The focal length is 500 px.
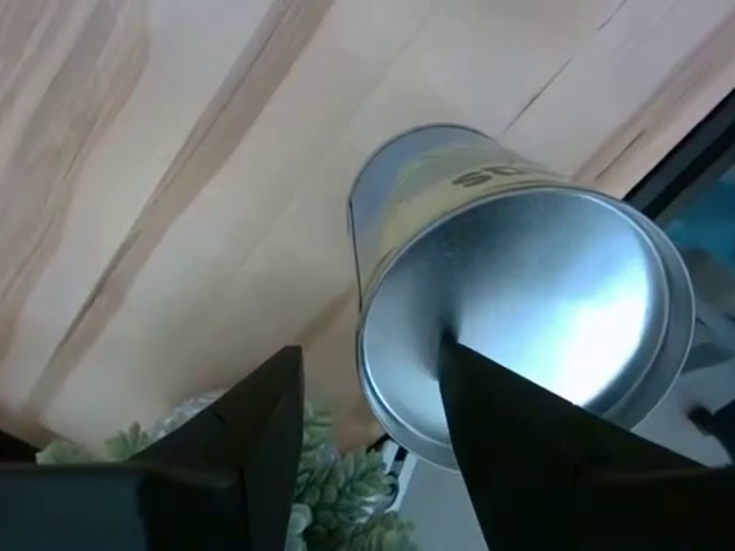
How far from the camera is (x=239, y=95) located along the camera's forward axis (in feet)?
0.566

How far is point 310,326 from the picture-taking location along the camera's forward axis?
21.1 cm

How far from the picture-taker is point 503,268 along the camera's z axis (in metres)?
0.103

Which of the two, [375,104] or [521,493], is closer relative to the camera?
[521,493]

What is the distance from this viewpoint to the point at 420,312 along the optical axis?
105 mm

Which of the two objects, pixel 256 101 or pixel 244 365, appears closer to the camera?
pixel 256 101

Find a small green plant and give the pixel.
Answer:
(337, 490)

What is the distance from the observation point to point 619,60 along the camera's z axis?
0.177 metres

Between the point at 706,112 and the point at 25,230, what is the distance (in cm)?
26.0

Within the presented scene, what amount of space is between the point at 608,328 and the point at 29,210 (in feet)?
0.660

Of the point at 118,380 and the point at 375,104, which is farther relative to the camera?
the point at 118,380

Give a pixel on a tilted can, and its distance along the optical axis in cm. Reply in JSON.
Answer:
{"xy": [504, 291], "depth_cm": 10.5}

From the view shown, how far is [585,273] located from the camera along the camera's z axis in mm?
104

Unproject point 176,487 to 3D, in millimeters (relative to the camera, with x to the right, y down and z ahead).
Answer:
(-15, 17, 38)

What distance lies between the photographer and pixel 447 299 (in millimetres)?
105

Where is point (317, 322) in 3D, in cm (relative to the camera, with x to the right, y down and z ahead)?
(-2.2, 2.0, 21.1)

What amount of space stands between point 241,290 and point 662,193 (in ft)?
0.554

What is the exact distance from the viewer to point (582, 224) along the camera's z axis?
0.328ft

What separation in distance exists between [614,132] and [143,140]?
0.565 feet
